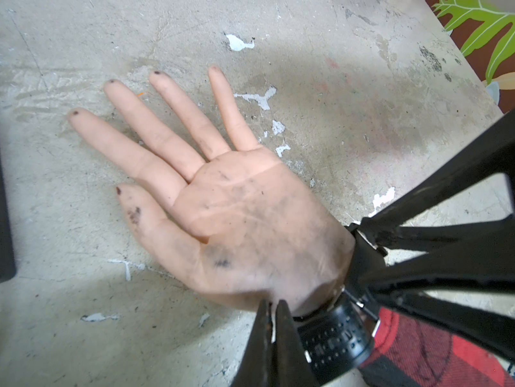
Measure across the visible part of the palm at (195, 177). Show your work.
Physical size ~ 16.2 cm
Edge pixels: (122, 84), (303, 313)
Size in the image = sqrt((303 - 122)**2 + (313 - 84)**2) = 292 px
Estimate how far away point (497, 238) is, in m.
0.061
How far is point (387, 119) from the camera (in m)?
0.281
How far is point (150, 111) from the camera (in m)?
0.134
